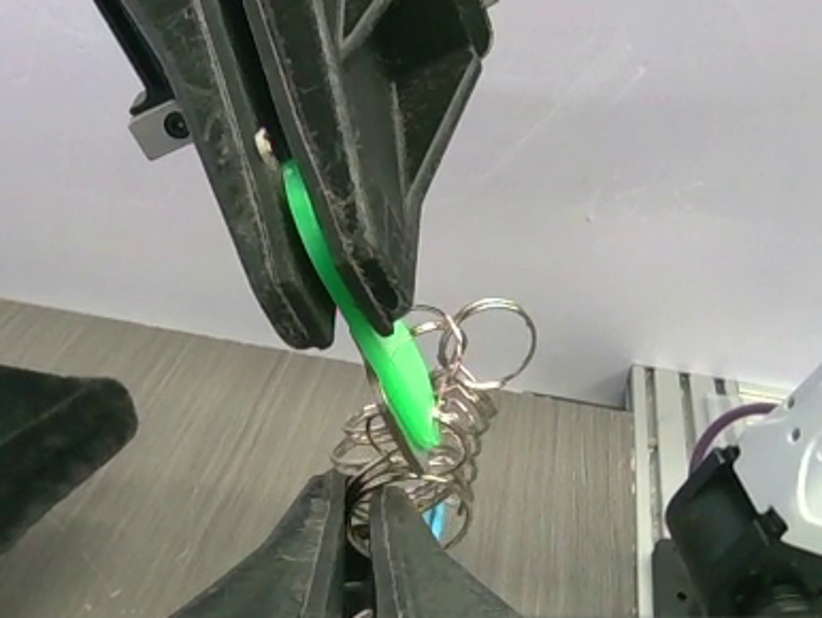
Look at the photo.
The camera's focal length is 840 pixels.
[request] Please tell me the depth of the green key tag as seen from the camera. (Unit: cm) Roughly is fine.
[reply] around 11 centimetres
